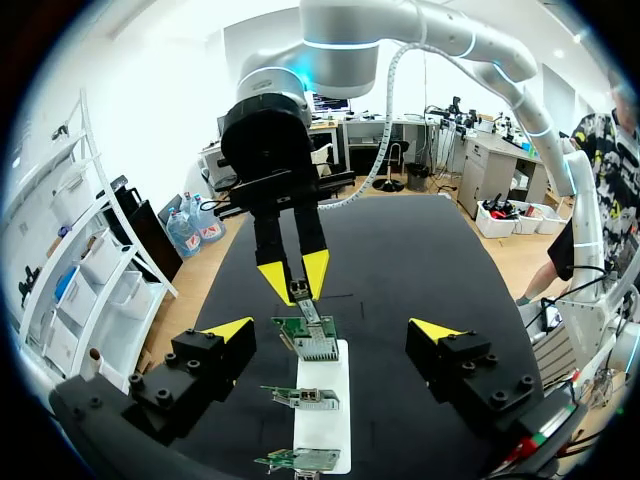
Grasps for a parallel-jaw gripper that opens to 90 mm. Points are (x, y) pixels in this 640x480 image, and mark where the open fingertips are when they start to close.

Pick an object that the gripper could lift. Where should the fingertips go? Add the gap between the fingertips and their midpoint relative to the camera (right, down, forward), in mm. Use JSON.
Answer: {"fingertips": [[298, 410], [299, 383]], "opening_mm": 33, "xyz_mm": [-32, 162, 179]}

